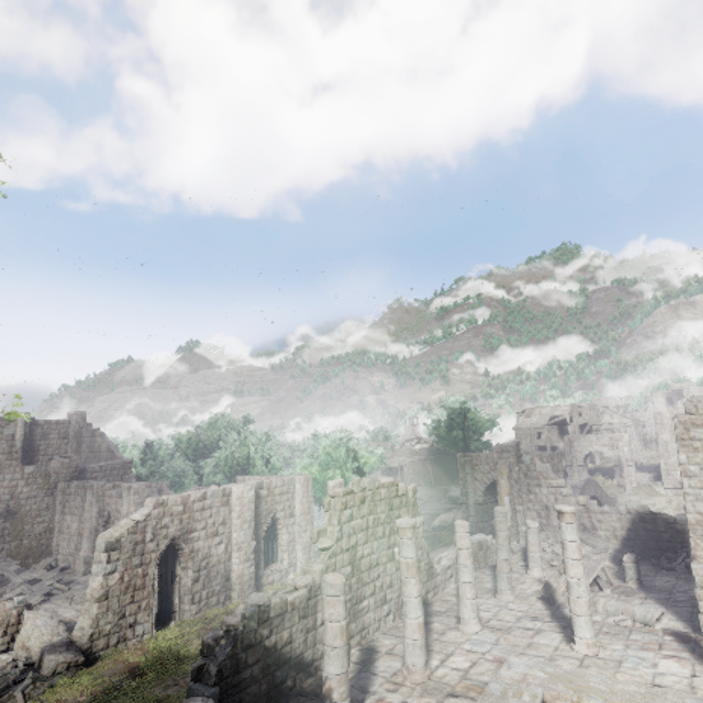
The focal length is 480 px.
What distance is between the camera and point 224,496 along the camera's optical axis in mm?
26489

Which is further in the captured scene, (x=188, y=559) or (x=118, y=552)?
(x=188, y=559)

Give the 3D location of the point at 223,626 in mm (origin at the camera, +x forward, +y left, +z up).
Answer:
(11899, 3051, -6631)

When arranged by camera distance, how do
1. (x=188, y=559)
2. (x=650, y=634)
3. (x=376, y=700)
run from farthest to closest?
(x=188, y=559), (x=650, y=634), (x=376, y=700)

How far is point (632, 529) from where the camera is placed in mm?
23974

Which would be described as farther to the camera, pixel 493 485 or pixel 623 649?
pixel 493 485

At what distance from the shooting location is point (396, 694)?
1240 centimetres

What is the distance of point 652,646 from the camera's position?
1410cm

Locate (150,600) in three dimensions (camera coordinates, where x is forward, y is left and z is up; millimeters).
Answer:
(22426, 9023, -11306)

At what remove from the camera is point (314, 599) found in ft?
45.8

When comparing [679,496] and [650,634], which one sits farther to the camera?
[679,496]

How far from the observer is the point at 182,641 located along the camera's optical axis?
70.1ft

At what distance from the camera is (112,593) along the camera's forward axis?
21144 millimetres

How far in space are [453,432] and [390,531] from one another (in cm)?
6331

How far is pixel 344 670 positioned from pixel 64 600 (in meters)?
25.5

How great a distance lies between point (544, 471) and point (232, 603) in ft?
58.6

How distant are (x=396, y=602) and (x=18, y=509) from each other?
3203 centimetres

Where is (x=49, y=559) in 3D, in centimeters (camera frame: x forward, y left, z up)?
(3522, 2132, -1481)

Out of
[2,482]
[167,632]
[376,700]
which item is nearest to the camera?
[376,700]

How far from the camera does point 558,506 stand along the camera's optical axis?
14.4 meters

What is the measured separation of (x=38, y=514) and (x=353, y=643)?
106 ft

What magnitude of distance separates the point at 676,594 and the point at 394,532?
429 inches

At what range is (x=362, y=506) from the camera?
646 inches
